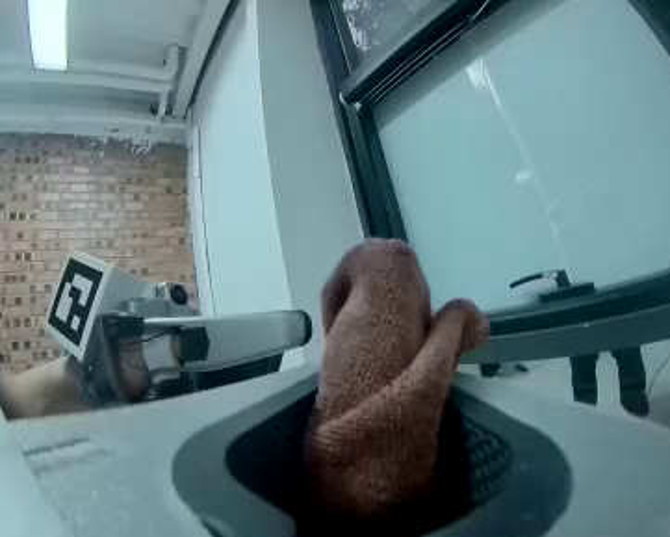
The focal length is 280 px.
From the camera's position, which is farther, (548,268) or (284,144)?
(284,144)

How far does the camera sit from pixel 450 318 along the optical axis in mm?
92

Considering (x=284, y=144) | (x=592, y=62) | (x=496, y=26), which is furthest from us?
(x=284, y=144)

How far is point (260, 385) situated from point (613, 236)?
623 millimetres

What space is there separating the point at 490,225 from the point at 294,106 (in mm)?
677

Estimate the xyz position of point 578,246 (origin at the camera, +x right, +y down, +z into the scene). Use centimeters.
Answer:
(48.0, -2.8, 43.6)

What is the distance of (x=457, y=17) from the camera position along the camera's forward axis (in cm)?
50.5

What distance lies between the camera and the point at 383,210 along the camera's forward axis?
0.791 m

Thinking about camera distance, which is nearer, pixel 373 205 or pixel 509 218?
pixel 509 218

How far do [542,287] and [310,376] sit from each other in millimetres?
607

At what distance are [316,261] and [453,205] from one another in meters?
0.383

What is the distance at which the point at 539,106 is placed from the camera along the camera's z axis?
43.2 cm

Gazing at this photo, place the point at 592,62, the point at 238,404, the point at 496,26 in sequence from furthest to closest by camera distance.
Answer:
the point at 496,26 → the point at 592,62 → the point at 238,404

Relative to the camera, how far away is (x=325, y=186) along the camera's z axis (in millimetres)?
799

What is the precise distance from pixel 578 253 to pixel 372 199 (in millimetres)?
549

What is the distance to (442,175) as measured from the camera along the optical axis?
65.4 cm

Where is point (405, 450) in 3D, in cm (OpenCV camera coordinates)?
(1.8, 5.2, 7.2)

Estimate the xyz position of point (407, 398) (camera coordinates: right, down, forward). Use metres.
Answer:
(0.019, 0.036, 0.073)

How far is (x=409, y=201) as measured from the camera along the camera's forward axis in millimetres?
751

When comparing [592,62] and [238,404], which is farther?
[592,62]

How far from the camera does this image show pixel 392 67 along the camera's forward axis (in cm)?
68.7

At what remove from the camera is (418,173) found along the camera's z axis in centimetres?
71.0

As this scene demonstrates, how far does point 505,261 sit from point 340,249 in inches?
16.99
